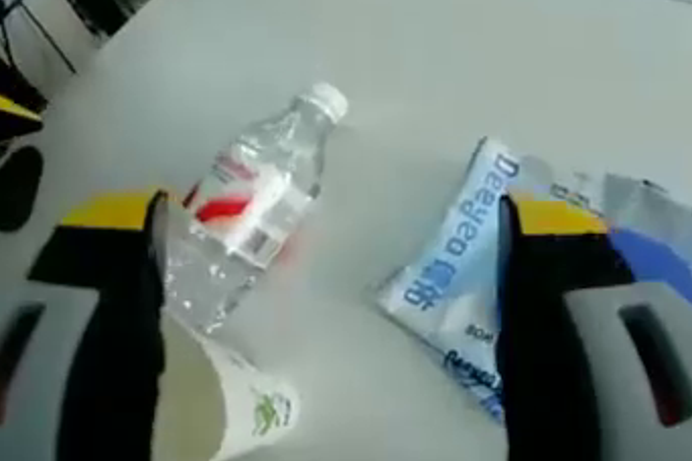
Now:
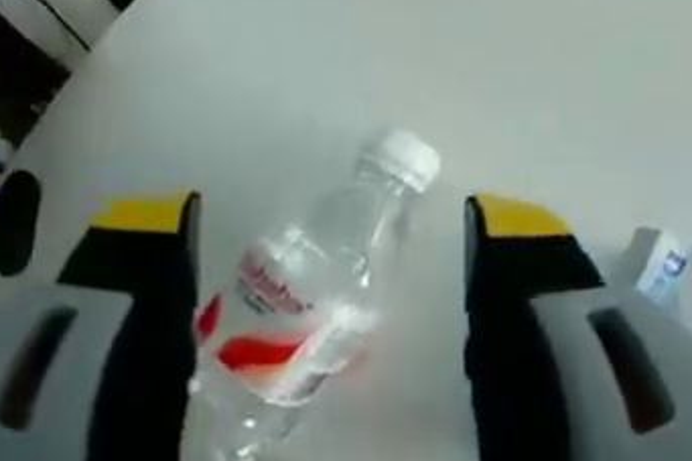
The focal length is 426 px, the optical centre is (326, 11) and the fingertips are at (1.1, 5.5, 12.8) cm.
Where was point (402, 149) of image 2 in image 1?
[322, 90]
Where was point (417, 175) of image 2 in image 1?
[332, 109]
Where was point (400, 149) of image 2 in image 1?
[321, 90]
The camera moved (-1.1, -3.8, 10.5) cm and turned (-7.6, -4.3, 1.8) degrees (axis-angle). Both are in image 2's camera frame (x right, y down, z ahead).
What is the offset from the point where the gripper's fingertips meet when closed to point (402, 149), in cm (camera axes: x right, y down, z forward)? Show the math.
In image 1: (322, 90)
Lens distortion: small
Without the rotation = (322, 90) rotated by (7.6, 4.3, -1.8) degrees = (355, 32)
Parallax in y = 32 - 149 = -117 px
Pixels from centre = 32 - 11 = 21 px
Depth = (focal length * move down - pixels from centre * move ahead) / parallax = (426 * (-3.8) - 21 * 10.5) / (-117) = (-1618.8 - 220.5) / (-117) = -1839.3 / (-117) = 15.7 cm
Right of the camera ≈ 3.0 cm
Down from the camera ≈ 5.4 cm
From the fingertips = (right, down, depth) - fingertips = (3.0, 5.4, 15.7) - (1.1, 5.5, 12.8) = (1.9, -0.1, 2.9) cm
Between the fingers? no
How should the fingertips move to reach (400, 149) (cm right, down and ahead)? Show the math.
In image 1: (321, 90)
Lens distortion: small
Without the rotation = (321, 90) rotated by (7.6, 4.3, -1.8) degrees = (354, 32)
Parallax in y = 32 - 149 = -117 px
Pixels from centre = 32 - 11 = 21 px
Depth = (focal length * move down - pixels from centre * move ahead) / parallax = (426 * (-3.8) - 21 * 10.5) / (-117) = (-1618.8 - 220.5) / (-117) = -1839.3 / (-117) = 15.7 cm
Right of the camera ≈ 2.9 cm
Down from the camera ≈ 5.3 cm
From the fingertips = (right, down, depth) - fingertips = (2.9, 5.3, 15.7) - (1.1, 5.5, 12.8) = (1.8, -0.2, 2.9) cm
Between the fingers? no
